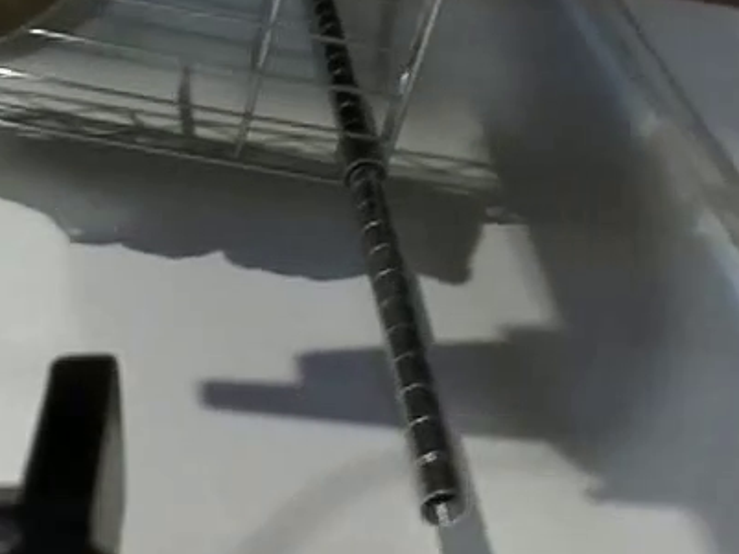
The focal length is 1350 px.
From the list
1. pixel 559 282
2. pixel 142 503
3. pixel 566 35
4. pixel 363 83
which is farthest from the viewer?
pixel 566 35

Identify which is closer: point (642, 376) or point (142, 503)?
point (142, 503)

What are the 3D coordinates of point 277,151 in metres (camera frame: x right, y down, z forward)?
(-0.064, -0.086, 0.930)

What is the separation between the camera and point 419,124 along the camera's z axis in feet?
3.388

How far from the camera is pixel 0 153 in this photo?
2.783 feet

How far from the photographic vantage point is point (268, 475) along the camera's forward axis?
0.666 meters

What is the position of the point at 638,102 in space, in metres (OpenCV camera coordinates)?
(0.221, -0.146, 1.151)

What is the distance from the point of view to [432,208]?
931 mm

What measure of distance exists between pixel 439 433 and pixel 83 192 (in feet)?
1.001

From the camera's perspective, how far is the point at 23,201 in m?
0.810

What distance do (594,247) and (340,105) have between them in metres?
0.200

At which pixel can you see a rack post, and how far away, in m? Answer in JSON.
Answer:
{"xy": [397, 304], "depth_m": 0.743}

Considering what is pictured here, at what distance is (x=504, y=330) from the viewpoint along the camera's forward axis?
2.717 ft

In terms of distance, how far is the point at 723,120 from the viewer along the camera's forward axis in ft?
3.952

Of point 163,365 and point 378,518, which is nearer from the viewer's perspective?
point 378,518

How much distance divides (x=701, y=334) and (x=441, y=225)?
179mm

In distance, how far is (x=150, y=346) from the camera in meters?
0.724

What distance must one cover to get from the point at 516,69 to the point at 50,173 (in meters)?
0.471
